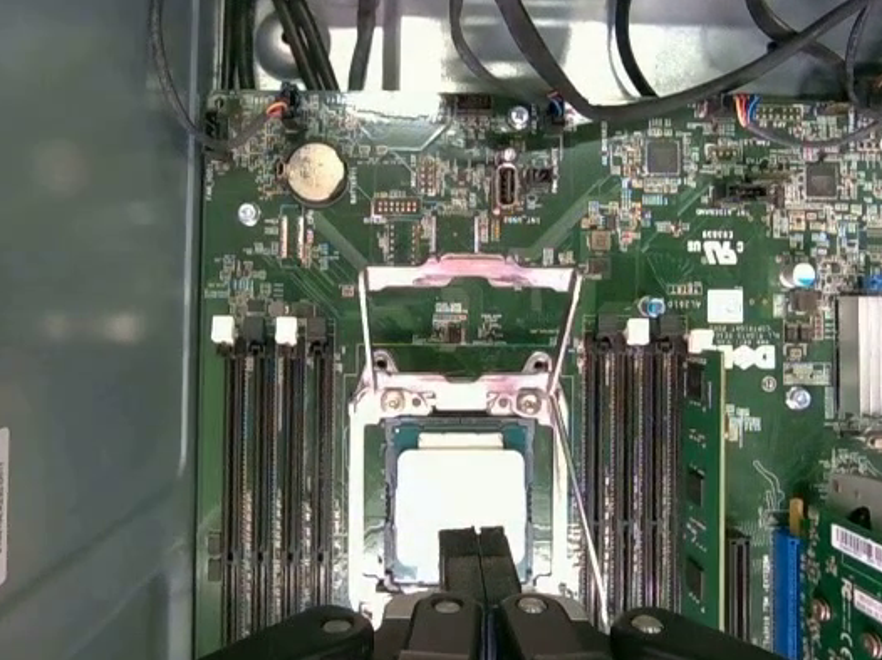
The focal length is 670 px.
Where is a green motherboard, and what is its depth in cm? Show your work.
Position in the image: (700, 248)
Opposite edges: (200, 372), (838, 381)
Apparent span = √((838 − 200)² + (381 − 372)²) = 638 px
True span ≈ 22.5 cm
Depth = focal length × true span ÷ apparent span = 670 × 22.5 ÷ 638 = 23.6 cm
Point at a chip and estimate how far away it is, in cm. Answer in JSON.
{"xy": [663, 153], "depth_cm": 23.7}
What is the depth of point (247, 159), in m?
0.233
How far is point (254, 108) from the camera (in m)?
0.235
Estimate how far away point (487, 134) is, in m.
0.236
